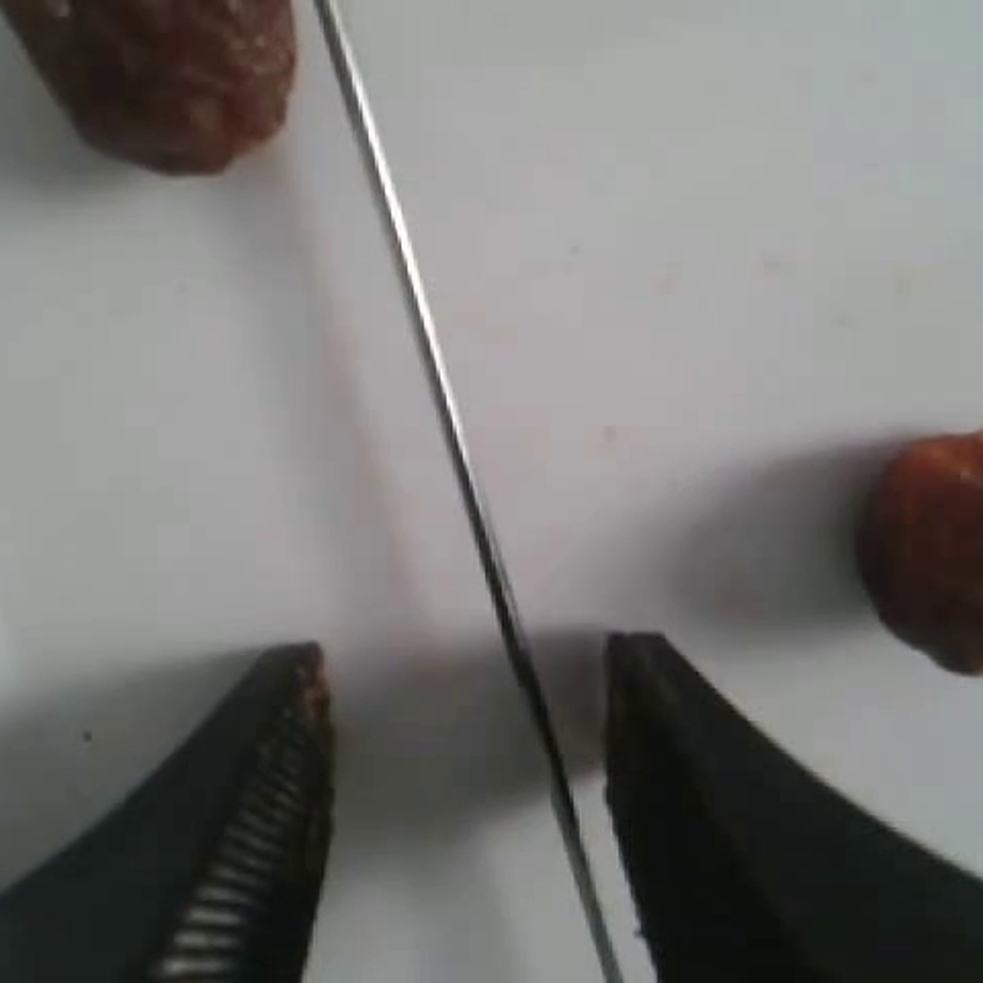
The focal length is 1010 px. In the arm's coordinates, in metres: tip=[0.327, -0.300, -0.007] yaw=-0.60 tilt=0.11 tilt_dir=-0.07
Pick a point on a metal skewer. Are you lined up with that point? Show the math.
Metal skewer: pixel (336, 39)
Where the gripper would land: (458, 693)
Gap right in the image ≈ -0.013 m
Gap up in the image ≈ 0.075 m
Image right, in the arm's axes = (cos(yaw), sin(yaw)) = (cos(-0.60), sin(-0.60)) = (0.825, -0.565)
Image up, in the arm's axes = (-sin(yaw), cos(yaw)) = (0.565, 0.825)
Move = gap right × image right + gap up × image up = -0.013 × (0.825, -0.565) + 0.075 × (0.565, 0.825) = (0.032, 0.069) m
Goal = tip + move = (0.327, -0.300) + (0.032, 0.069) = (0.359, -0.231) m
Distance to move = √(0.032² + 0.069²) = 0.076 m
Lined up (within 0.02 m)? 0.076 ≥ 0.02, so no
